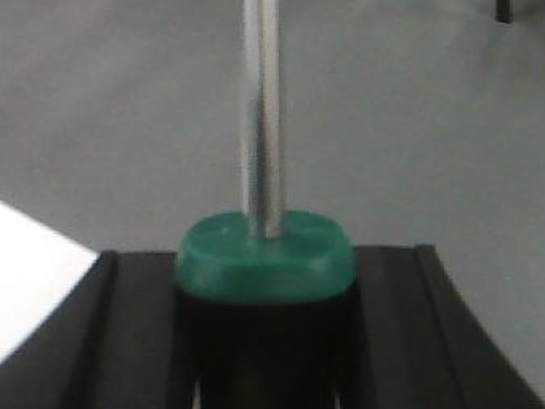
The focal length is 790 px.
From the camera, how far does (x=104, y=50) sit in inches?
81.98

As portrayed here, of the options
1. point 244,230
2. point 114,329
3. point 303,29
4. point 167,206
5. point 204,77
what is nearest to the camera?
point 114,329

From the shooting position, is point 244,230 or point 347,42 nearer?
point 244,230

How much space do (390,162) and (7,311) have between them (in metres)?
1.326

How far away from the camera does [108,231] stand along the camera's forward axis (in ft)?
5.401

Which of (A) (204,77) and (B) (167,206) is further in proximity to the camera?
(A) (204,77)

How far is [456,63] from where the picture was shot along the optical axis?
212.4cm

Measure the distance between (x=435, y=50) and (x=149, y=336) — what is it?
216.2 cm

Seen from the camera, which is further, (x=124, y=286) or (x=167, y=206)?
(x=167, y=206)

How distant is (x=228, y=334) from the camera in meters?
0.108

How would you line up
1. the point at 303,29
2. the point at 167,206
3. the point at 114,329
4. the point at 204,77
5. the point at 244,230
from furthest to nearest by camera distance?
the point at 303,29 > the point at 204,77 > the point at 167,206 > the point at 244,230 > the point at 114,329

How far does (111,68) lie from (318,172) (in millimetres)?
638

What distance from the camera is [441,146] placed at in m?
1.882

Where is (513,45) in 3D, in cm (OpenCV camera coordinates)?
(68.1, -44.7, 220.5)

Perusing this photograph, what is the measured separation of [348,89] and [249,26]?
1.946 metres

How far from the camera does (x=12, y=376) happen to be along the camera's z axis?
8.4 cm

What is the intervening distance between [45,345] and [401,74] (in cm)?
205.1

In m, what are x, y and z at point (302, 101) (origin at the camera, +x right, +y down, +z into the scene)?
(0.076, -0.257, 1.976)

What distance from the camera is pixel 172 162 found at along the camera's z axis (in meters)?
1.795

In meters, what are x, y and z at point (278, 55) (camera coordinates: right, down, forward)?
(0.001, -0.020, 0.107)

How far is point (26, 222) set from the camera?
664 millimetres

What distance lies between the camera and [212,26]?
2192 mm

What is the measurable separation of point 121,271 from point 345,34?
215.5 centimetres
